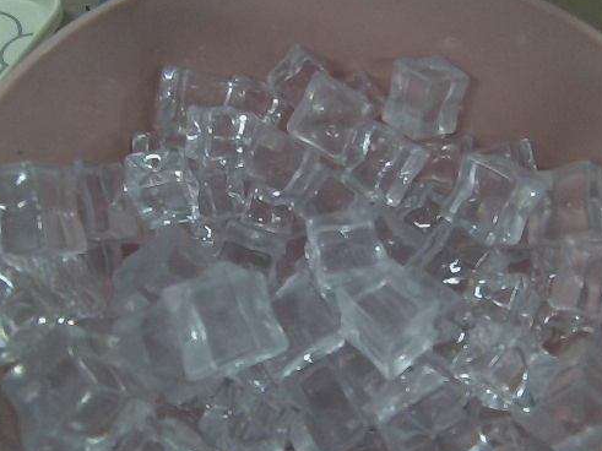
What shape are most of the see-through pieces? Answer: Roughly cube-shaped
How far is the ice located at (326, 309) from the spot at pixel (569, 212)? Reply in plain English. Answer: Close to 9 centimeters.
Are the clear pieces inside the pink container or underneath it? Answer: Inside
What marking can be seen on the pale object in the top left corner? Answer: It has thin, dark curved lines on a pale surface.
